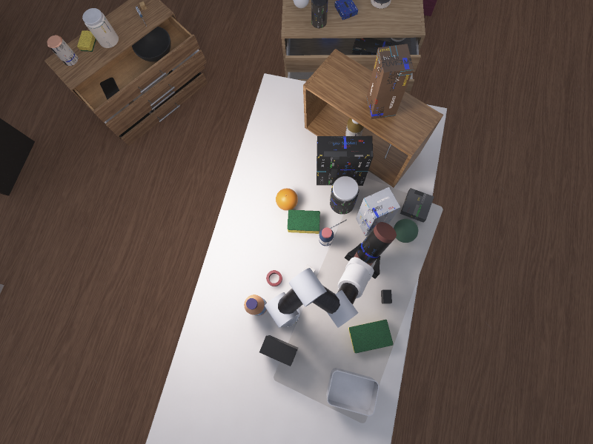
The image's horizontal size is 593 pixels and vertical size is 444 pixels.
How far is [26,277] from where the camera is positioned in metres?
1.92

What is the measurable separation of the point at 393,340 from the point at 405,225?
0.34 m

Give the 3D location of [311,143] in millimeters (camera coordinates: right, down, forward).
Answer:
(52, -271, 1299)

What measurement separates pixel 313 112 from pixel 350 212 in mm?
359

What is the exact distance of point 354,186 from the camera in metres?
1.10

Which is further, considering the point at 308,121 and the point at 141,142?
the point at 141,142

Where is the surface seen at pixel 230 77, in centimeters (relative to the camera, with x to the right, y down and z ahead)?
(-38.6, -84.3, 219.9)

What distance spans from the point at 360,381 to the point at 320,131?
806 millimetres

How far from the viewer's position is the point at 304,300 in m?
0.86

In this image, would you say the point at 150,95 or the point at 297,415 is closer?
the point at 297,415

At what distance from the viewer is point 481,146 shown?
201.5 centimetres

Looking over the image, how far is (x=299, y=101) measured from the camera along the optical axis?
1346mm

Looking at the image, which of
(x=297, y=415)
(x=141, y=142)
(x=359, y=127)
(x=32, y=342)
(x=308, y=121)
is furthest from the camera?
(x=141, y=142)

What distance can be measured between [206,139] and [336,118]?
1.02 meters

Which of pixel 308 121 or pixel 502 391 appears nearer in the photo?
pixel 308 121

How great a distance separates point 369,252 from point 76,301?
1564 mm

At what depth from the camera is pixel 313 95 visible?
46.04 inches

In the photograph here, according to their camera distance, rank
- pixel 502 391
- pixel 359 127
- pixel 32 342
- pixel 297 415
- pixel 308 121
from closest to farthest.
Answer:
pixel 297 415, pixel 359 127, pixel 308 121, pixel 502 391, pixel 32 342

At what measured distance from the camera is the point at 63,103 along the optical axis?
2.20 meters

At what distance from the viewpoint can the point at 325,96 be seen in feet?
3.52

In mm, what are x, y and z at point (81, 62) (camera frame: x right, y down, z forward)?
(-974, -725, 1716)

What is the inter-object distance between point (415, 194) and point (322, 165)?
0.33 metres

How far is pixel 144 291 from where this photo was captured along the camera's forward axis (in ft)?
6.17
